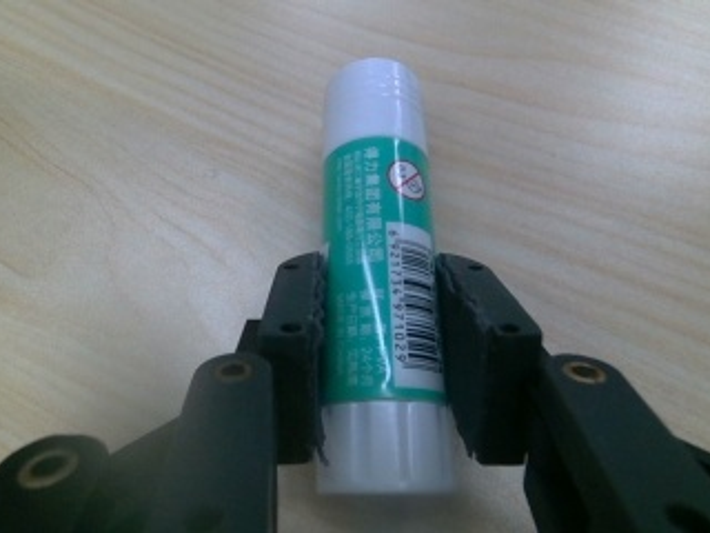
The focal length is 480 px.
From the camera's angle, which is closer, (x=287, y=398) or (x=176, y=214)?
(x=287, y=398)

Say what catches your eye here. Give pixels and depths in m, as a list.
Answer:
- glue stick (380, 276): 0.089 m

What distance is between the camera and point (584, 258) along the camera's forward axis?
0.414ft

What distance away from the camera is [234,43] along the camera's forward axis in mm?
159

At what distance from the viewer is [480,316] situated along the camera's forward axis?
0.252 ft

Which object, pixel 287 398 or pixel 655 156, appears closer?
pixel 287 398

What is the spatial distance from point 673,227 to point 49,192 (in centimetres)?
17.0

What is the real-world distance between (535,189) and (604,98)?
0.144ft

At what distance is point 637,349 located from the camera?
0.380 ft

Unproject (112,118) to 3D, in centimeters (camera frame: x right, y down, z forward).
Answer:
(-7.4, -4.5, 14.3)

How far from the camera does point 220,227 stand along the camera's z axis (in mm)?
127

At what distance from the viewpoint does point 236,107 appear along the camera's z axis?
0.480 feet

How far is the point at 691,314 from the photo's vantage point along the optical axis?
12.0 centimetres

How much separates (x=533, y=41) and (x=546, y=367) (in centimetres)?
13.2

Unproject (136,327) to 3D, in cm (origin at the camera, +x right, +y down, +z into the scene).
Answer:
(-5.3, 1.5, 11.5)

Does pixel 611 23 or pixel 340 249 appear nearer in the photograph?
pixel 340 249

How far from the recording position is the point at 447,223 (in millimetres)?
130

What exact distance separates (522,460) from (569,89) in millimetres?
121
